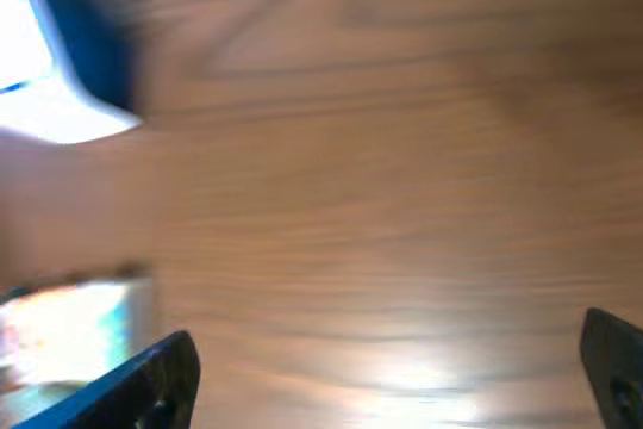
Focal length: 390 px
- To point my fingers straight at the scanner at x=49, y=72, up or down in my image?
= up
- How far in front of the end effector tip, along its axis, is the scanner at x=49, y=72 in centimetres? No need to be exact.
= 21
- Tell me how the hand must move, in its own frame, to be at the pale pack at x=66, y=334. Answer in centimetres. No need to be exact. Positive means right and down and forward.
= -27, 16, 18
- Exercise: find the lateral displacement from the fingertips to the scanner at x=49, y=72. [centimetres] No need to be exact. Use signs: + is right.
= -23
